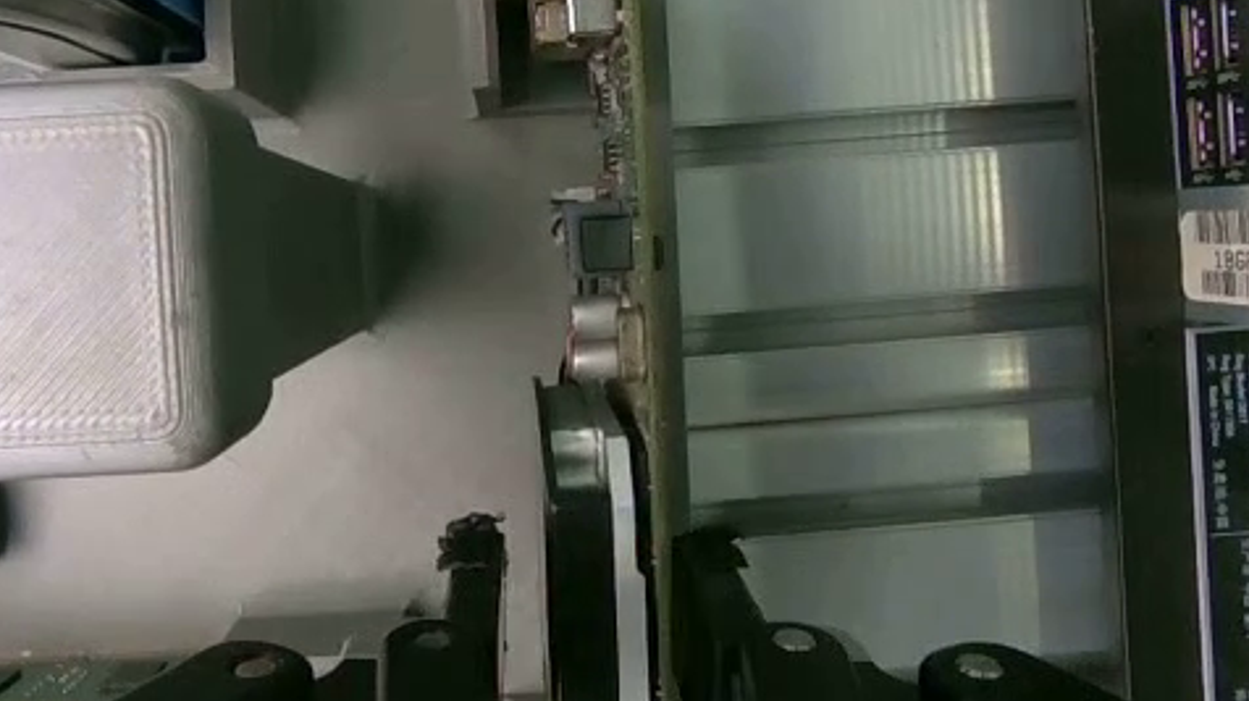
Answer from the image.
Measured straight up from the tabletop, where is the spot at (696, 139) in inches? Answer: Its height is 0.0 inches.
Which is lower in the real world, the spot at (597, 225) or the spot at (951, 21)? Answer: The spot at (951, 21) is lower.
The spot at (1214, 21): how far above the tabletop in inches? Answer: It's 1.2 inches up.
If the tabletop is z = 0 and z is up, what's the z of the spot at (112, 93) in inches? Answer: Its height is 5.6 inches.
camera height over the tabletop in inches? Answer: It's 8.5 inches up.
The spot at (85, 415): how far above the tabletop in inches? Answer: It's 5.6 inches up.
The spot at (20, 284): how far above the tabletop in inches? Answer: It's 5.6 inches up.
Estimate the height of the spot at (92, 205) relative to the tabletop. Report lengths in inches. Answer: It's 5.6 inches up.
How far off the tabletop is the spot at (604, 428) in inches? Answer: It's 2.9 inches up.
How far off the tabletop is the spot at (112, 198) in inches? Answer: It's 5.6 inches up.
